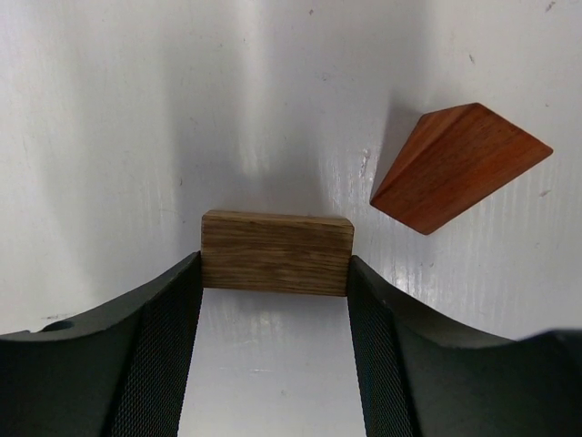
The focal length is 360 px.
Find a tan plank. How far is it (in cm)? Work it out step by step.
Position in the image: (261, 252)
Endpoints: (202, 248), (349, 257)
Size in pixels = √((349 - 202)² + (257 - 248)²) = 147 px
Physical size ≈ 5.8 cm
Distance from the camera = focal length · physical size / size in pixels = 360 · 5.8 / 147 = 14.2 cm
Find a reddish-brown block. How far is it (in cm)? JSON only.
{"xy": [461, 152], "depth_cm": 11.4}
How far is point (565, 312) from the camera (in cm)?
15.8
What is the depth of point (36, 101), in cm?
14.2
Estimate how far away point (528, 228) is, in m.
0.151
